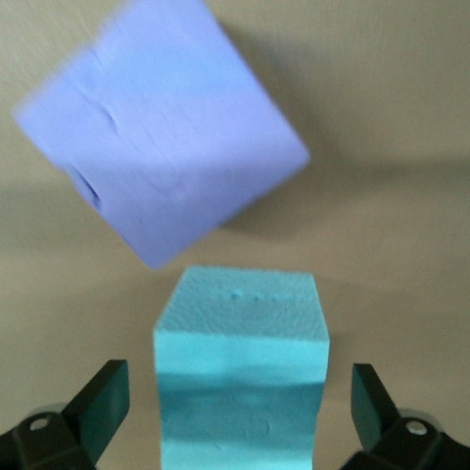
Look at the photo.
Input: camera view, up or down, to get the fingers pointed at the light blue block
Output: up
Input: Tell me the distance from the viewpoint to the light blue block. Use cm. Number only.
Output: 12.2
